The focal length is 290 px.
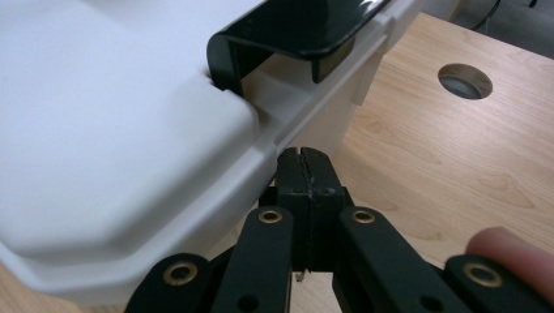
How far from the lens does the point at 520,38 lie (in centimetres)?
127.3

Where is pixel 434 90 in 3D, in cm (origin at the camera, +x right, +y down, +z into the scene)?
(14.8, -6.2, 26.5)

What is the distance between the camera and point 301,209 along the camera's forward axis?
0.078m

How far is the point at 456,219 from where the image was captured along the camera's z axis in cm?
19.9

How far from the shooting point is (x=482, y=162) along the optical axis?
223mm

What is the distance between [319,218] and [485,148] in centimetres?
22.2

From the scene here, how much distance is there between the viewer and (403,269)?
0.054 meters

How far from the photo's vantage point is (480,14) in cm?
134.9

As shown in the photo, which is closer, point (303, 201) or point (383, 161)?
point (303, 201)

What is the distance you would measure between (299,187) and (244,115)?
1.00 inches

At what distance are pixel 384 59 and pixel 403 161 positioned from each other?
0.121 metres

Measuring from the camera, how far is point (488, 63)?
0.933 feet

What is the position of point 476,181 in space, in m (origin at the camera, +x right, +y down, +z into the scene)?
(0.152, 0.020, 0.214)

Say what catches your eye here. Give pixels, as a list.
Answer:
- black latch (294, 31)

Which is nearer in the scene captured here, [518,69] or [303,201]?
[303,201]

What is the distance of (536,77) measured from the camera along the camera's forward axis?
273 millimetres

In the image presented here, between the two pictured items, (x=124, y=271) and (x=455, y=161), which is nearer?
(x=124, y=271)
